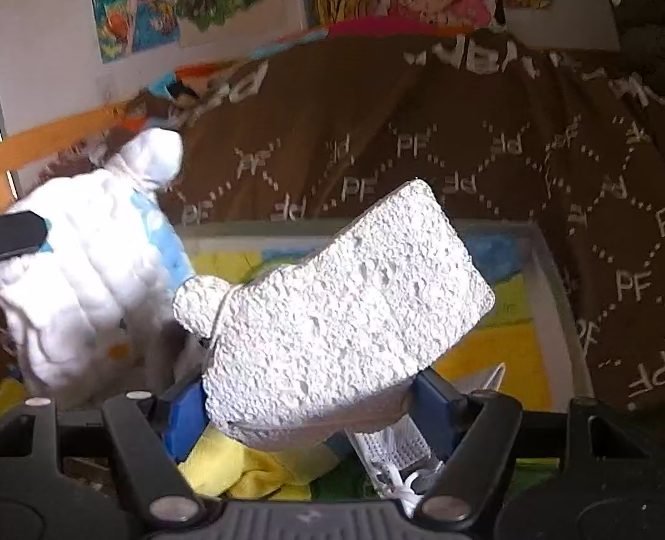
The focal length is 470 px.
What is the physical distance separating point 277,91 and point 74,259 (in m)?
0.416

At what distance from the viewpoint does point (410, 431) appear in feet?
0.655

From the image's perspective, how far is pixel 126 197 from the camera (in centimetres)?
18.8

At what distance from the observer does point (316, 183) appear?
0.448 m

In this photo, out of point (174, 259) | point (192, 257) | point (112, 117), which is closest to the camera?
point (174, 259)

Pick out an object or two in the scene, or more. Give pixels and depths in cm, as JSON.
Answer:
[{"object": "wooden bed rail", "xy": [11, 153], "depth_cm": 58.1}, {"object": "yellow cloth", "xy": [243, 466], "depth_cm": 21.3}]

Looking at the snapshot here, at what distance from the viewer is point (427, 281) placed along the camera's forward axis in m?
0.130

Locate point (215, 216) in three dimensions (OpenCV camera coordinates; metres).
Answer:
(-0.113, -0.052, 0.442)

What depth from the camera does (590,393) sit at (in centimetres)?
20.8

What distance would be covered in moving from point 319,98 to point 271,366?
17.51 inches

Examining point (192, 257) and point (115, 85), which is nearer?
point (192, 257)

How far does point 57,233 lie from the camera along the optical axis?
6.72 inches

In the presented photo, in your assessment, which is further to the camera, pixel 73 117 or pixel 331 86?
pixel 73 117

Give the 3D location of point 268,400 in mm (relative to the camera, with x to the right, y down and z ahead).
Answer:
(-17, 35, 120)

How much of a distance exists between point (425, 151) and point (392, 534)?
43.3 cm

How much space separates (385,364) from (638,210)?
1.109 feet

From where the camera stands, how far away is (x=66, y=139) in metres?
0.705

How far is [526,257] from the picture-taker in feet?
1.129
